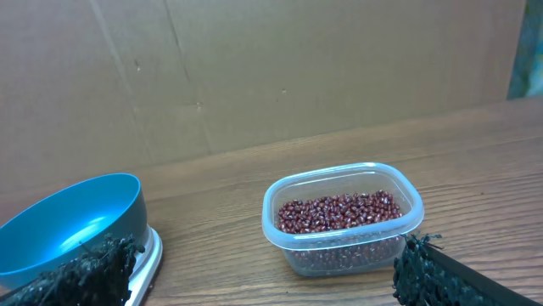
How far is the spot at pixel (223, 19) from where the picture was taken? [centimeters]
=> 52.9 cm
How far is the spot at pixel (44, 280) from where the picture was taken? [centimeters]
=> 6.4 cm
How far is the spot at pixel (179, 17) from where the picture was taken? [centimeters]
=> 52.8 cm
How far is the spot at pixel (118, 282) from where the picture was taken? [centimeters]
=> 8.4 cm
